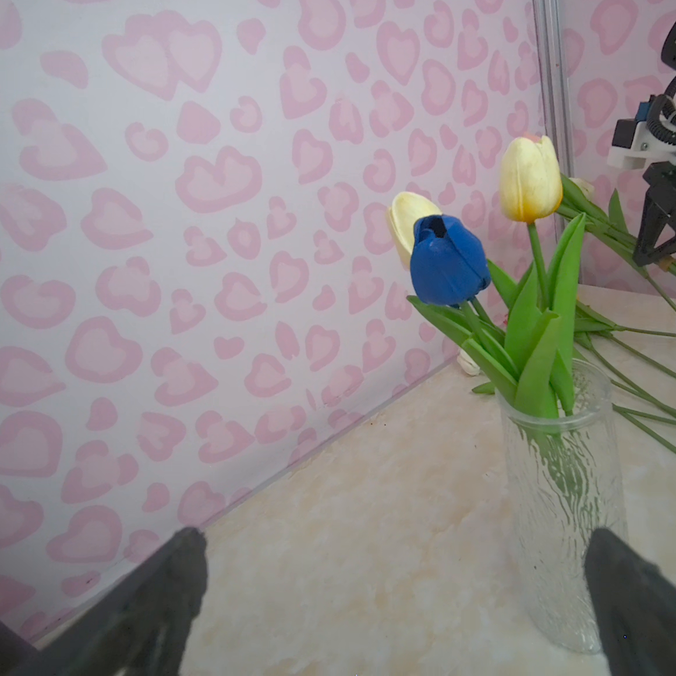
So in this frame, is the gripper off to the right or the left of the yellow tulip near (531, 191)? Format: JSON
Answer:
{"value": "left"}
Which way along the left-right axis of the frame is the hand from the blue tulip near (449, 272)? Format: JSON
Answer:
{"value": "left"}
